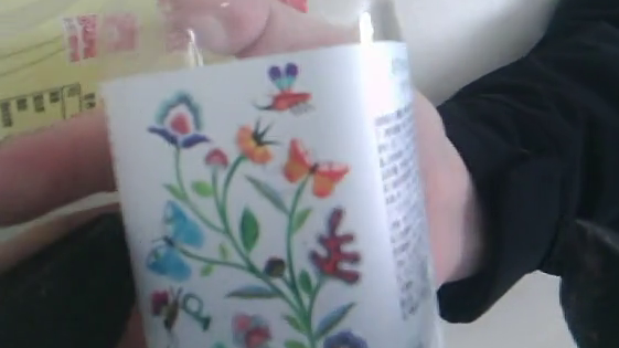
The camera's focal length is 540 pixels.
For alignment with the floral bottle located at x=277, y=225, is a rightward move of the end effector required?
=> no
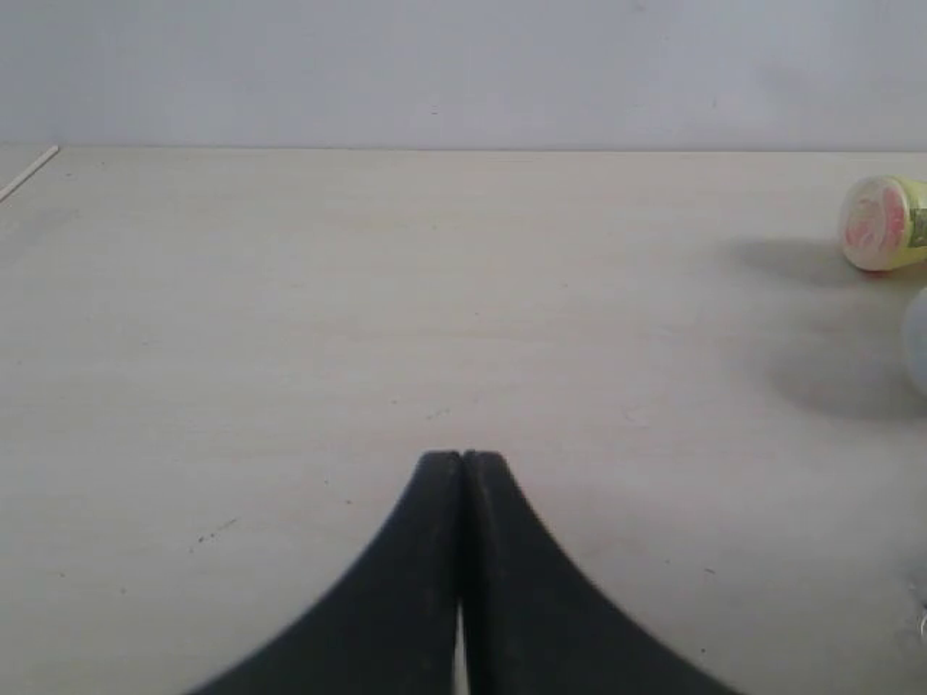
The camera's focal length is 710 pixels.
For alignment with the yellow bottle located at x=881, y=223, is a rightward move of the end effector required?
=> yes
